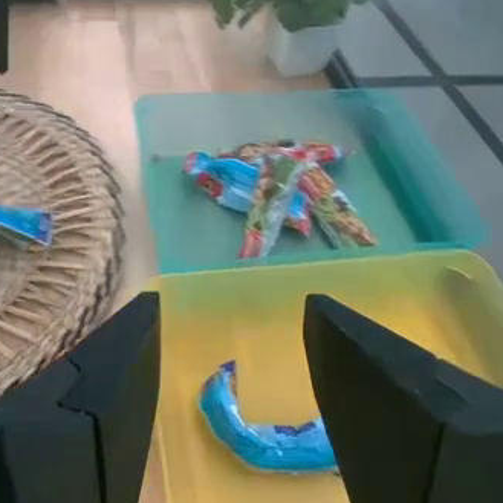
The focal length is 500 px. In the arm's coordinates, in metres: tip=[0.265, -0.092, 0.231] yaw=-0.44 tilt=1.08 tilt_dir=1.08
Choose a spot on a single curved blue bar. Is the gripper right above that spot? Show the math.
Single curved blue bar: at (256, 445)
Going straight down, the gripper lands: below the image
Offset right in the image: about 0.054 m
Offset up in the image: about 0.049 m
Image right, in the arm's axes = (cos(yaw), sin(yaw)) = (cos(-0.44), sin(-0.44)) = (0.905, -0.426)
Image up, in the arm's axes = (-sin(yaw), cos(yaw)) = (0.426, 0.905)
Move = offset right * image right + offset up * image up = 0.054 * (0.905, -0.426) + 0.049 * (0.426, 0.905) = (0.070, 0.021) m
New position = tip + move = (0.265, -0.092) + (0.070, 0.021) = (0.335, -0.071) m
Length of the move = sqrt(0.070^2 + 0.021^2) = 0.073 m
Lined up (within 0.02 m)? 0.073 >= 0.02, so no
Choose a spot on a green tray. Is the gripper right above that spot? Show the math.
Green tray: at (418, 179)
Going straight down, the gripper lands: below the image
Offset right in the image: about 0.220 m
Offset up in the image: about 0.282 m
Image right, in the arm's axes = (cos(yaw), sin(yaw)) = (cos(-0.44), sin(-0.44)) = (0.905, -0.426)
Image up, in the arm's axes = (-sin(yaw), cos(yaw)) = (0.426, 0.905)
Move = offset right * image right + offset up * image up = 0.220 * (0.905, -0.426) + 0.282 * (0.426, 0.905) = (0.319, 0.161) m
New position = tip + move = (0.265, -0.092) + (0.319, 0.161) = (0.584, 0.069) m
Length of the move = sqrt(0.319^2 + 0.161^2) = 0.357 m
Lined up (within 0.02 m)? 0.357 >= 0.02, so no
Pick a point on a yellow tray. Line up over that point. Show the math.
Yellow tray: at (494, 332)
Going straight down, the gripper lands: below the image
Offset right in the image: about 0.229 m
Offset up in the image: about 0.126 m
Image right, in the arm's axes = (cos(yaw), sin(yaw)) = (cos(-0.44), sin(-0.44)) = (0.905, -0.426)
Image up, in the arm's axes = (-sin(yaw), cos(yaw)) = (0.426, 0.905)
Move = offset right * image right + offset up * image up = 0.229 * (0.905, -0.426) + 0.126 * (0.426, 0.905) = (0.261, 0.016) m
New position = tip + move = (0.265, -0.092) + (0.261, 0.016) = (0.526, -0.076) m
Length of the move = sqrt(0.261^2 + 0.016^2) = 0.261 m
Lined up already (within 0.02 m)? 0.261 >= 0.02, so no
